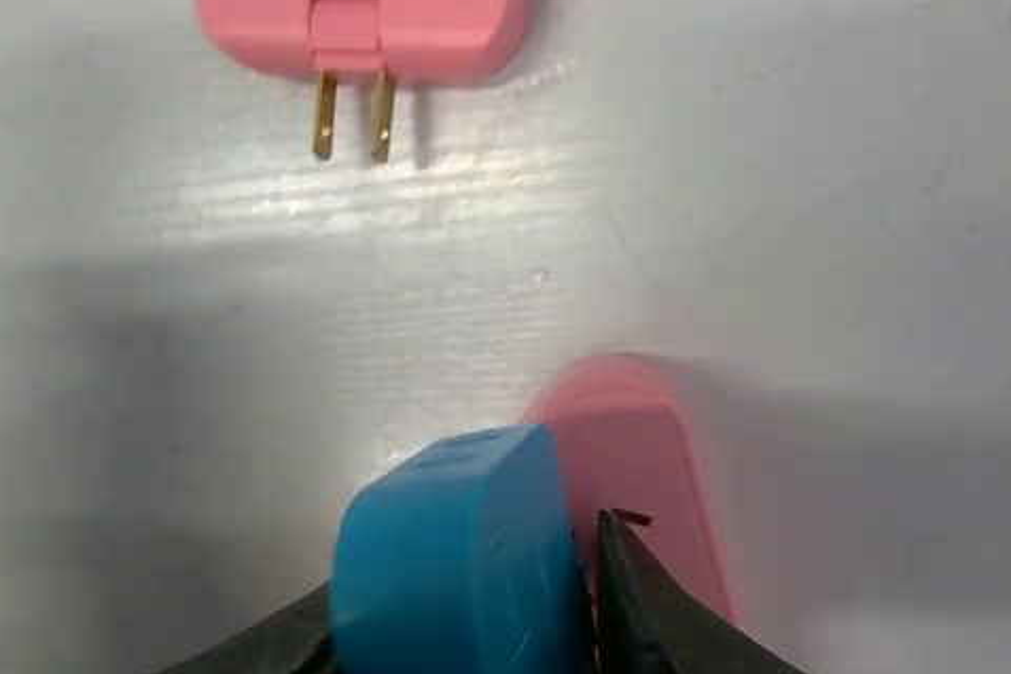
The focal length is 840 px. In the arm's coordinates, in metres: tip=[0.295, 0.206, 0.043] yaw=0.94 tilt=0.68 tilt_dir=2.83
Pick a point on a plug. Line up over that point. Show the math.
Plug: pixel (338, 7)
Where the gripper would land: (558, 482)
Error right in the picture ≈ -0.039 m
Error up in the picture ≈ 0.096 m
Picture right, in the arm's axes = (cos(yaw), sin(yaw)) = (cos(0.94), sin(0.94)) = (0.590, 0.808)
Picture up, in the arm's axes = (-sin(yaw), cos(yaw)) = (-0.808, 0.590)
Move = error right × picture right + error up × picture up = -0.039 × (0.590, 0.808) + 0.096 × (-0.808, 0.590) = (-0.101, 0.025) m
New position = tip + move = (0.295, 0.206) + (-0.101, 0.025) = (0.194, 0.231) m
Distance to move = √((-0.101)² + 0.025²) = 0.104 m
Lined up already (within 0.02 m)? 0.104 ≥ 0.02, so no
